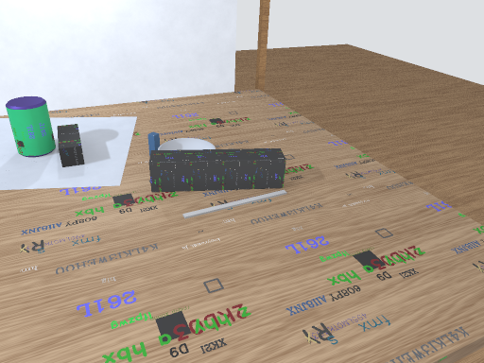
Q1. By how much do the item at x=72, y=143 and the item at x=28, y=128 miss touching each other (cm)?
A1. 1.0cm

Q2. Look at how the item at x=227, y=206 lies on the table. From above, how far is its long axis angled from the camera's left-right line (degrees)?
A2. 27°

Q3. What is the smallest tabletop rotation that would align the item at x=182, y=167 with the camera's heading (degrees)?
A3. 82°

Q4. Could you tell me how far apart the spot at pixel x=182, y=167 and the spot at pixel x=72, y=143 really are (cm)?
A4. 25.8cm

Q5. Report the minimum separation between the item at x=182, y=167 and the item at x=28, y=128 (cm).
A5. 25.3cm

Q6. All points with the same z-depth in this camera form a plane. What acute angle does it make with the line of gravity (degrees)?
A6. 30°

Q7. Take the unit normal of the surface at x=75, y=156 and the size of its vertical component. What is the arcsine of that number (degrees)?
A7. 0°

